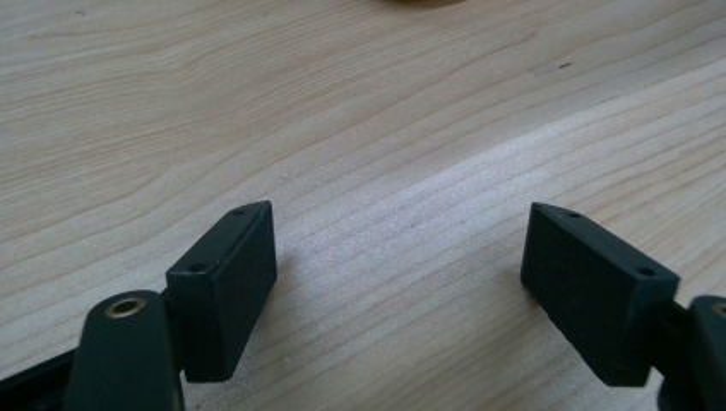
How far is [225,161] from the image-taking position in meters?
0.124

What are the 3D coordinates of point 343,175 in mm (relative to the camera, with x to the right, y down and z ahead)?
(-6, -10, 121)

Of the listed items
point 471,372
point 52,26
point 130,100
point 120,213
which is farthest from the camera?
point 52,26

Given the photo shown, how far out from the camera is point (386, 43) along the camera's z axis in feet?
0.500

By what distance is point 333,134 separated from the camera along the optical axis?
12.9 cm

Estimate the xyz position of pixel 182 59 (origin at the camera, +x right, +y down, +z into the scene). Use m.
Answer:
(-0.072, -0.059, 0.148)

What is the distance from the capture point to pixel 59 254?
0.353 feet

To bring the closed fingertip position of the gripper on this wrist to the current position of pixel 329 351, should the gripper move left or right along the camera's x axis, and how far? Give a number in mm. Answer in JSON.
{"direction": "left", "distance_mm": 19}

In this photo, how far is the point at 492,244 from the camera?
0.109 m

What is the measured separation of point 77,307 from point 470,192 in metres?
0.118

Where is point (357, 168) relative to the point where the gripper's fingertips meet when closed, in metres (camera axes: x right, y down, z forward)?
(-0.012, -0.019, 0.010)

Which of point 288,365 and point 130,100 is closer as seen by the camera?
point 288,365

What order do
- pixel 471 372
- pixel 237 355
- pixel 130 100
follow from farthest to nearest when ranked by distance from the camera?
pixel 130 100 → pixel 471 372 → pixel 237 355

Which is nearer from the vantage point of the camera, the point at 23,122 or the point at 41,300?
the point at 41,300

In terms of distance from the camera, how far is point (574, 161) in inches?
4.86

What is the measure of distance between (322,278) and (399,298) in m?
0.022

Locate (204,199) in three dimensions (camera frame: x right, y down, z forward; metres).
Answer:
(-0.049, -0.002, 0.117)

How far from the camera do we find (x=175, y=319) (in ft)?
0.211

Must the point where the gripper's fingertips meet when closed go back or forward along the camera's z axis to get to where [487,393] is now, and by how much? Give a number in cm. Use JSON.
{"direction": "back", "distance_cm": 2.2}

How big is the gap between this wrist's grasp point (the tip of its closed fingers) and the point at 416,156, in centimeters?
2.7

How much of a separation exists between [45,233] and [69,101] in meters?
0.055

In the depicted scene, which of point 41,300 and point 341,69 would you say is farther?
point 341,69

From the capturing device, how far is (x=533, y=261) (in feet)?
0.296

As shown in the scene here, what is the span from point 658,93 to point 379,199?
4.57 inches

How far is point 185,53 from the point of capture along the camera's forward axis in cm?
15.0

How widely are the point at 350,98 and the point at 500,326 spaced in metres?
0.092

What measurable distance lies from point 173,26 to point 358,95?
0.089 metres
